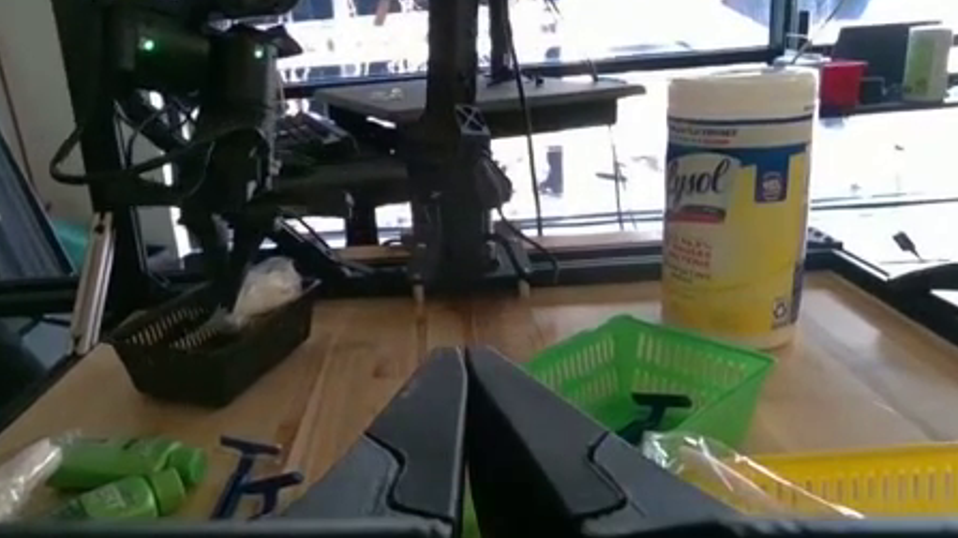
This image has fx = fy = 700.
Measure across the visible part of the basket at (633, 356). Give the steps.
Actual span ~ 12.8 cm
Edges: (540, 351), (753, 409)
Span in the image = sqrt((753 - 540)**2 + (409 - 351)**2) = 221 px
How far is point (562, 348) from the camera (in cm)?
45.9
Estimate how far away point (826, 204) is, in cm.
330.2
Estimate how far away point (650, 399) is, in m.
0.465
